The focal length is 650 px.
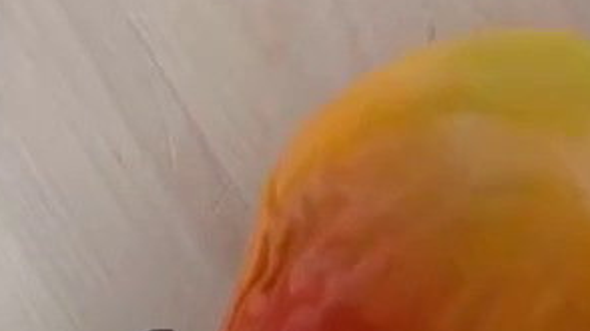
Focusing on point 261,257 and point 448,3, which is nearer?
point 261,257

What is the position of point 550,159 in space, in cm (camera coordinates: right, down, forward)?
(2.8, -0.1, 6.9)

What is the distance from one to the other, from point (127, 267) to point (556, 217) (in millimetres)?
88

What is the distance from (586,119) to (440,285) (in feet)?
0.08

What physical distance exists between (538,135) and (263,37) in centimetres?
6.1

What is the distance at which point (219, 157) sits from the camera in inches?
4.82

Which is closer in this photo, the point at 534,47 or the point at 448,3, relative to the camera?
the point at 534,47

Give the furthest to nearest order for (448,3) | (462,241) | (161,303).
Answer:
(161,303) → (448,3) → (462,241)

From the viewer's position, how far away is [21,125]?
0.13 metres

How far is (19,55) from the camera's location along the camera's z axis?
5.13 inches

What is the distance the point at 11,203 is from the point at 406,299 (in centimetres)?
9.5

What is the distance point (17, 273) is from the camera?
137 millimetres

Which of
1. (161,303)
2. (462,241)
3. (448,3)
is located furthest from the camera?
(161,303)

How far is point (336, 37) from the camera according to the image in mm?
114

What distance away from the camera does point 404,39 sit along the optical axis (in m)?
0.11

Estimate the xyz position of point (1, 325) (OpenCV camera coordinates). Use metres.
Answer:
(-0.062, 0.034, 0.140)

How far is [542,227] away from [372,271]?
19mm

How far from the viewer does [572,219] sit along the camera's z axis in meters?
0.07

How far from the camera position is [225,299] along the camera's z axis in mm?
125

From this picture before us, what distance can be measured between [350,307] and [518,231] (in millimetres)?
20

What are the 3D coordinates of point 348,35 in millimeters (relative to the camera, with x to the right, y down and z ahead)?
(9, -22, 114)

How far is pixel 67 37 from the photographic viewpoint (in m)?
0.13

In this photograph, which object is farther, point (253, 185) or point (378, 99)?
point (253, 185)
